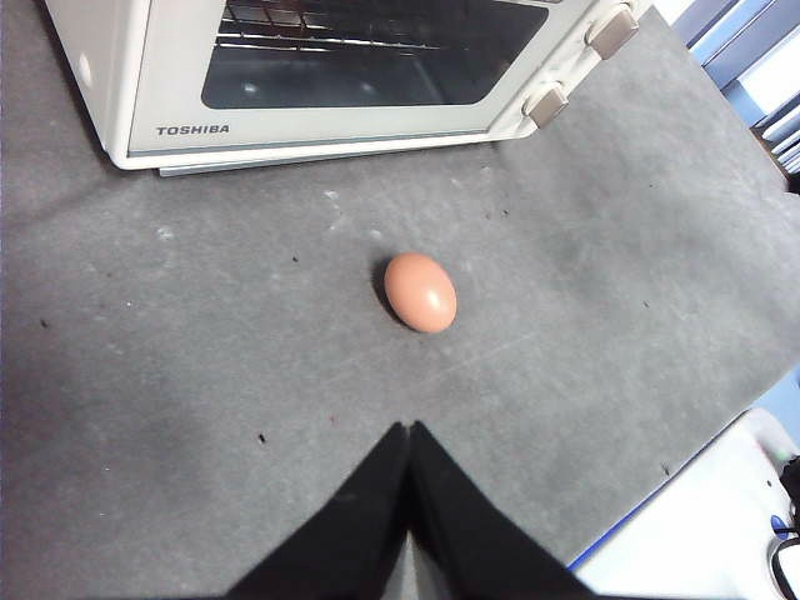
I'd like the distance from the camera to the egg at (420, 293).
14.7in.
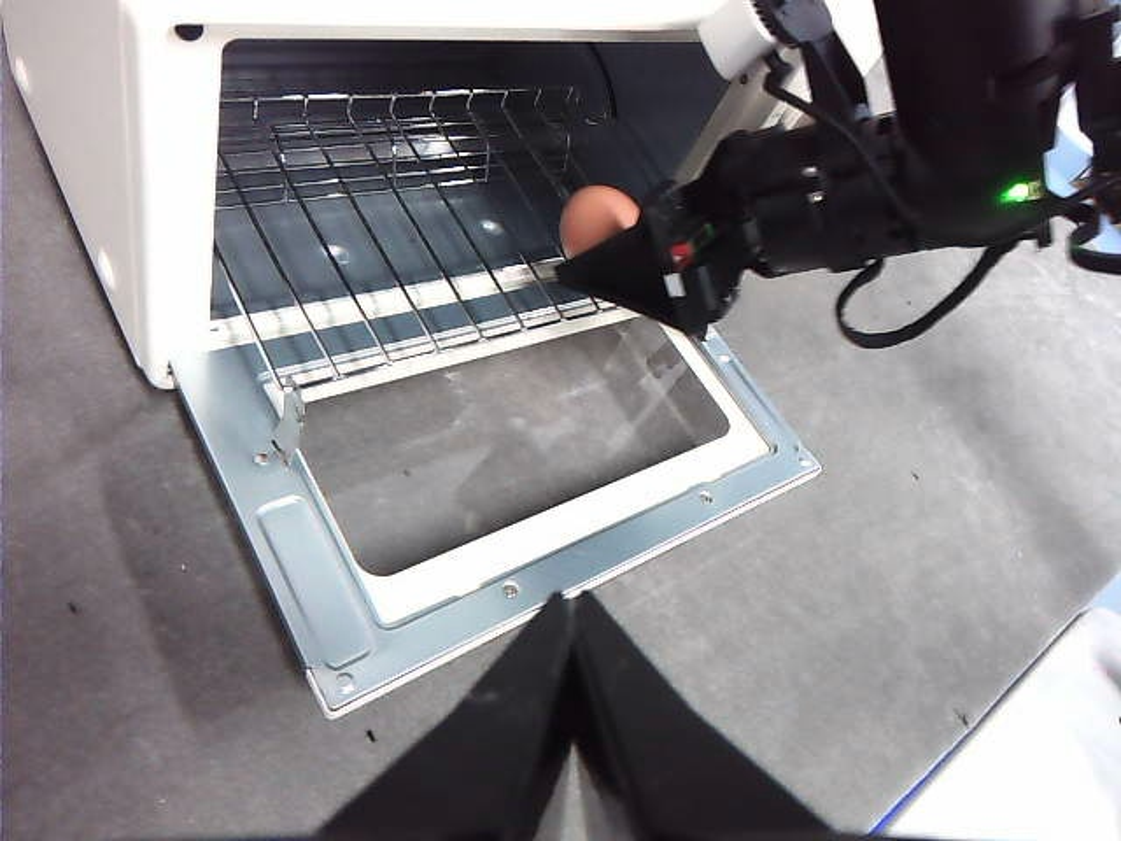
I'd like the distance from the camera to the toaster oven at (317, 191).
17.6in.
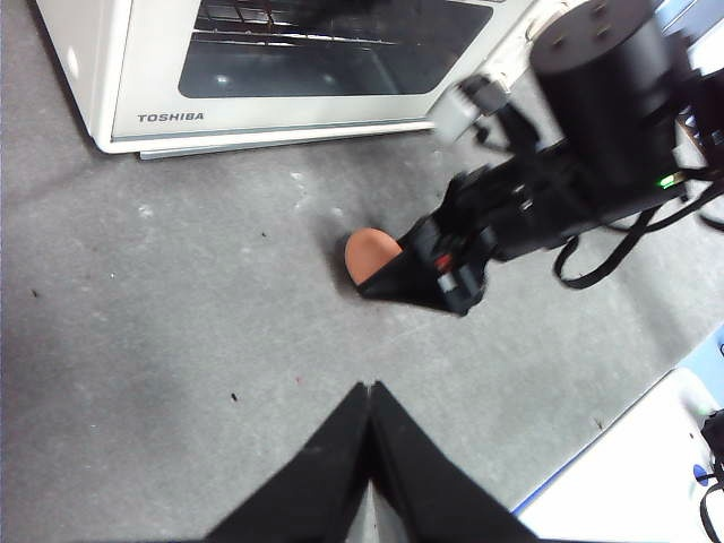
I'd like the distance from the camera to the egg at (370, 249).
14.8in.
